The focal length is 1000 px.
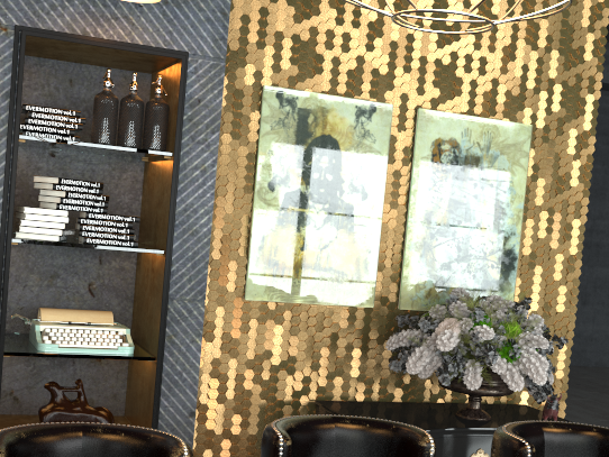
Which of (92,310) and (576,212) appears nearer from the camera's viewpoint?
(92,310)

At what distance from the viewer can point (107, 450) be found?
96.8 inches

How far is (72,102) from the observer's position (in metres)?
5.03

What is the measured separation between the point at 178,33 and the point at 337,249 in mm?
1361

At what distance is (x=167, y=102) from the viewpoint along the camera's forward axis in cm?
475

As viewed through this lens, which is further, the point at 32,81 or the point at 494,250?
the point at 494,250

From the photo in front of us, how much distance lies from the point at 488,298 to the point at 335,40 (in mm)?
1528

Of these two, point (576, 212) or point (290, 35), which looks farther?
point (576, 212)

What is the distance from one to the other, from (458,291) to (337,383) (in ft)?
2.64

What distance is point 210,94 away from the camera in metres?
4.66

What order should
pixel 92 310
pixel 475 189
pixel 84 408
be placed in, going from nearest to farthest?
1. pixel 84 408
2. pixel 92 310
3. pixel 475 189

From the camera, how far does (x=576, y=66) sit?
18.6 ft

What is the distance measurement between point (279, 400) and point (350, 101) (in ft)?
5.19

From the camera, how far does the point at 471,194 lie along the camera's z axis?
5.43 m

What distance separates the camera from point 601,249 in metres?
13.7

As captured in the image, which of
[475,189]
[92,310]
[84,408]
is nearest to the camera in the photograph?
[84,408]

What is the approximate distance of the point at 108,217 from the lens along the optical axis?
458 centimetres

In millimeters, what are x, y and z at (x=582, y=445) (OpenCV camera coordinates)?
(869, 677, 3047)

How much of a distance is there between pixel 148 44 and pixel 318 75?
3.13ft

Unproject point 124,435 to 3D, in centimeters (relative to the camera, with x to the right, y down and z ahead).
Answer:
(-45, 52, 248)

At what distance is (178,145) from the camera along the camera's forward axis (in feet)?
15.0

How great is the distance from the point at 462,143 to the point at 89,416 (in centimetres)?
242

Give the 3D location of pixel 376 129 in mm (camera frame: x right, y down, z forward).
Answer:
(378, -512, 5215)
